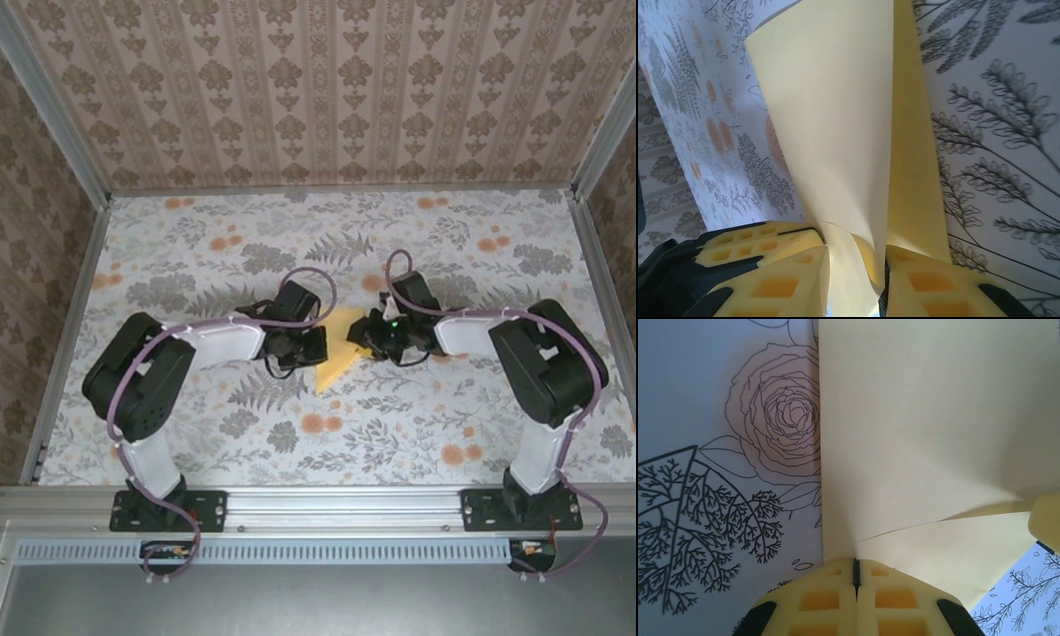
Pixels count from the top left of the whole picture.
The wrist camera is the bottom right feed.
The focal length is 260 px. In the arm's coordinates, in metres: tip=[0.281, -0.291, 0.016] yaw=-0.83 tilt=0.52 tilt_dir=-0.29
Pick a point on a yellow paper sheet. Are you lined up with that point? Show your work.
Yellow paper sheet: pixel (935, 438)
Where the gripper would land: (853, 569)
Offset right in the image ≈ 0.033 m
Offset up in the image ≈ 0.047 m
Image right, in the arm's axes = (cos(yaw), sin(yaw)) = (cos(-0.83), sin(-0.83)) = (0.675, -0.738)
Image up, in the arm's axes = (-sin(yaw), cos(yaw)) = (0.738, 0.675)
Move = offset right · image right + offset up · image up = 0.033 · (0.675, -0.738) + 0.047 · (0.738, 0.675) = (0.057, 0.007) m
New position = tip + move = (0.281, -0.291) + (0.057, 0.007) = (0.338, -0.284) m
Distance to move = √(0.057² + 0.007²) = 0.057 m
Lined up (within 0.02 m)? 0.057 ≥ 0.02, so no
